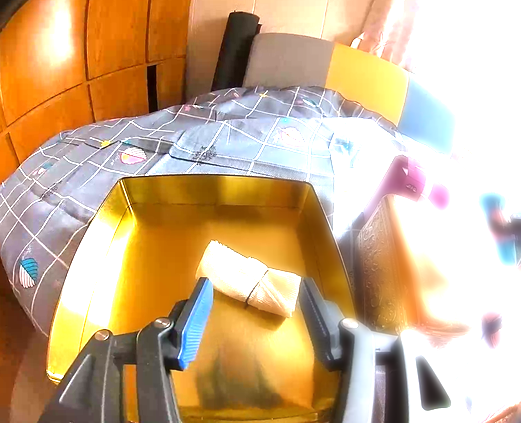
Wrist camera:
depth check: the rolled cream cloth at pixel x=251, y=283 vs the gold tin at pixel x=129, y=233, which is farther The gold tin.
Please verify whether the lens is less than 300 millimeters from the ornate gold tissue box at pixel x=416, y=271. Yep.
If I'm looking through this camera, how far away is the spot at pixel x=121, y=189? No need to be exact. 257 millimeters or so.
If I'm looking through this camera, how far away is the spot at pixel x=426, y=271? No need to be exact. 135 millimeters, roughly.
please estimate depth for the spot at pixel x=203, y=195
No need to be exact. It's 294 millimeters away.
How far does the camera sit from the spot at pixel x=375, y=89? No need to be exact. I'd say 751 millimeters.
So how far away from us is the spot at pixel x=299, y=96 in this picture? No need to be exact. 690 millimeters, roughly.
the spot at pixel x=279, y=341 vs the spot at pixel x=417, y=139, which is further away I'd go with the spot at pixel x=417, y=139.
